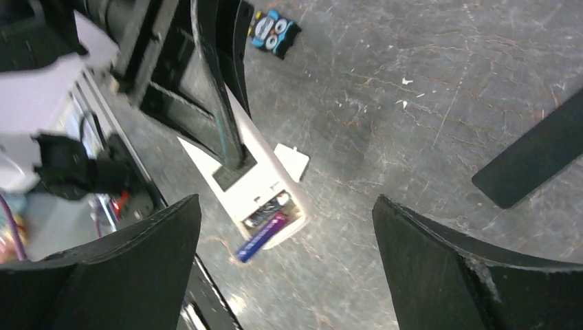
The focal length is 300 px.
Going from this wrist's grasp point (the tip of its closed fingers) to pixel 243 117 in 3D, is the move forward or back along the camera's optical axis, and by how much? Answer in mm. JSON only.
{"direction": "forward", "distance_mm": 53}

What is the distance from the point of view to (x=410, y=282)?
0.340 feet

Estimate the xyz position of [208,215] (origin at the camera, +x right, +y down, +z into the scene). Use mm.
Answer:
(-117, 71, 426)

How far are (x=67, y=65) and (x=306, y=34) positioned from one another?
22.13 inches

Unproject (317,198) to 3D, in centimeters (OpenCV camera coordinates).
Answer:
(3.2, 3.8, 35.0)

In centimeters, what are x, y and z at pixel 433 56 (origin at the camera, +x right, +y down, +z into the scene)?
(15.0, -11.4, 30.8)

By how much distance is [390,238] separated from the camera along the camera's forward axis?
0.400 ft

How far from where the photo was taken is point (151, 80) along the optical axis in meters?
0.19

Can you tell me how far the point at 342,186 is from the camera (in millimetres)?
337

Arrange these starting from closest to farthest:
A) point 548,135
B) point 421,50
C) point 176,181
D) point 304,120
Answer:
point 548,135 < point 421,50 < point 304,120 < point 176,181

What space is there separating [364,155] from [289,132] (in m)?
0.10

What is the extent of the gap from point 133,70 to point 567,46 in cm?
35.2

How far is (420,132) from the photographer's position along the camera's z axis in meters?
0.30

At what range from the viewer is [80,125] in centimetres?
62.4

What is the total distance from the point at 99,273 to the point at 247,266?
331 mm

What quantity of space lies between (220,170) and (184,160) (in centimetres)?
28.2

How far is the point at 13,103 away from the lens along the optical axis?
617 mm

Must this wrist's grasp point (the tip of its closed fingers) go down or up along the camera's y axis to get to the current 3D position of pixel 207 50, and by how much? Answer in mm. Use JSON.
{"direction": "up", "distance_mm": 89}

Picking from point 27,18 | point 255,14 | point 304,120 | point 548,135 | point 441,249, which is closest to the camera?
point 441,249

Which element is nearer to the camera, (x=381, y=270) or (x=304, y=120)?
(x=381, y=270)

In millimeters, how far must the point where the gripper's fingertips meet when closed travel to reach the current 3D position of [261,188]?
52

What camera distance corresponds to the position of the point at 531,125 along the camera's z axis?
0.26 meters

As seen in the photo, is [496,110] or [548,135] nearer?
[548,135]

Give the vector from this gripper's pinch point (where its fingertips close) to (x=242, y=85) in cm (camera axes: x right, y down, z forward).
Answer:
(-3.3, -7.6, 6.8)

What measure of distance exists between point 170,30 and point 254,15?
28.6 cm

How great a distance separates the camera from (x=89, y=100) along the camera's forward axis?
627 millimetres
